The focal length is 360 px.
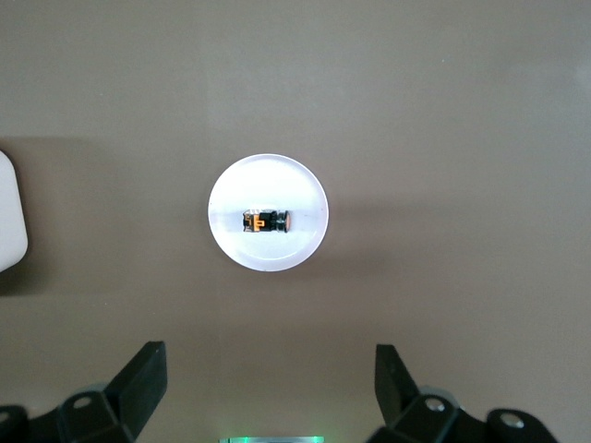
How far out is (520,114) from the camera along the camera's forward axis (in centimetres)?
53.2

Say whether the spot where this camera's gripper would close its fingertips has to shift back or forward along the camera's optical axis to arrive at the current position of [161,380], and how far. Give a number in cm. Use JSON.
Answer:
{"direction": "back", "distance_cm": 2.0}

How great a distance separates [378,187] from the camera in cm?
55.8

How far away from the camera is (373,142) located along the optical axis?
54.3cm

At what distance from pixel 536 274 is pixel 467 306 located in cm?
12.4

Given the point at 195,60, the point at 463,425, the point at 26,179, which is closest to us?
the point at 463,425

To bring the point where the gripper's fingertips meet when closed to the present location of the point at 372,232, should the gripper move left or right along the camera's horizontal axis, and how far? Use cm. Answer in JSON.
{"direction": "right", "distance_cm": 13.1}

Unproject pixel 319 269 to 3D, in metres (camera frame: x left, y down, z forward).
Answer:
(-0.036, 0.075, 0.588)

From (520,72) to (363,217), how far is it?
31.1 centimetres

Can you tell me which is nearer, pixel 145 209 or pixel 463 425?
pixel 463 425

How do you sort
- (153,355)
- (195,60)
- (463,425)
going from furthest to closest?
(195,60) > (153,355) > (463,425)

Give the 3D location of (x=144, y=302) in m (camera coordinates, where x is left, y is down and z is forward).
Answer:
(0.261, 0.134, 0.605)

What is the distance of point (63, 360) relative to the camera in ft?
2.07

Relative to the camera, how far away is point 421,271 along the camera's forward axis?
588 mm

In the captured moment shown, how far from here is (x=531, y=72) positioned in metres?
0.52

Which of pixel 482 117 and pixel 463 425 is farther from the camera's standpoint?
pixel 482 117

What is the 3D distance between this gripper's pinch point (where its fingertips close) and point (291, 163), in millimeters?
407

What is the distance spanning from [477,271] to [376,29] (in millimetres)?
411

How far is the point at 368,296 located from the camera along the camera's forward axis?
0.60 metres

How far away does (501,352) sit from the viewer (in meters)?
0.62

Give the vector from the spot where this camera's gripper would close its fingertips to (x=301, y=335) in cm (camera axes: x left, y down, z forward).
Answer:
(-1.7, 13.4, 45.1)

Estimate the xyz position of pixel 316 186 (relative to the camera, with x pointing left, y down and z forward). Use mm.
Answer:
(-28, -56, 547)

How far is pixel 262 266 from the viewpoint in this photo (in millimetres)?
576

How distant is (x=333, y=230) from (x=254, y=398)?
1.123 feet

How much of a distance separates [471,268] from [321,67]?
1.304 ft

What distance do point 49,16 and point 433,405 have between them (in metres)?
0.67

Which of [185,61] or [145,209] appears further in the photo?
[145,209]
